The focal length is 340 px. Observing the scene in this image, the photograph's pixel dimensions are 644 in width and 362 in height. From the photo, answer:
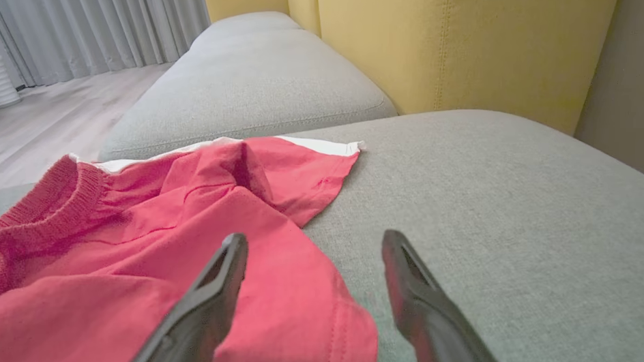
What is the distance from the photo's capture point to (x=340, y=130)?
428mm

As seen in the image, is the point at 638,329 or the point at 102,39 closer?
the point at 638,329

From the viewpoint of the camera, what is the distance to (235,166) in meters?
0.240

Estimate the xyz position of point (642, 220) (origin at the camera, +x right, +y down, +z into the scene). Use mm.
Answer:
(218, 27, 227)

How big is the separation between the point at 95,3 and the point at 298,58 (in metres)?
3.255

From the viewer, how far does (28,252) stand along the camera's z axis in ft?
0.691

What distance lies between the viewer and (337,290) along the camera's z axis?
6.21 inches

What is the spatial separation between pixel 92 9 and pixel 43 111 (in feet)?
4.375

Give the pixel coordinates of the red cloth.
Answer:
(145, 270)

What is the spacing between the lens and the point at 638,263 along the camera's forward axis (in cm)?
19.3

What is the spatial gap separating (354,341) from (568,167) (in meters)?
0.273

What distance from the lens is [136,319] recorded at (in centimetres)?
15.5

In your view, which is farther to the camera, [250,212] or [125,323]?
[250,212]

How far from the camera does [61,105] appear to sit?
2395 millimetres

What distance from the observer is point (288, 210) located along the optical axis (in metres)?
0.243

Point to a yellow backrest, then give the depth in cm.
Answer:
[452, 18], 52.6 cm

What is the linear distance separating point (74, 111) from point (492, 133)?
262.5cm

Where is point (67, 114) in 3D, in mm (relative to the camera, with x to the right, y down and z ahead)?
(-1668, -441, 2166)

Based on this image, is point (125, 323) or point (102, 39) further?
point (102, 39)
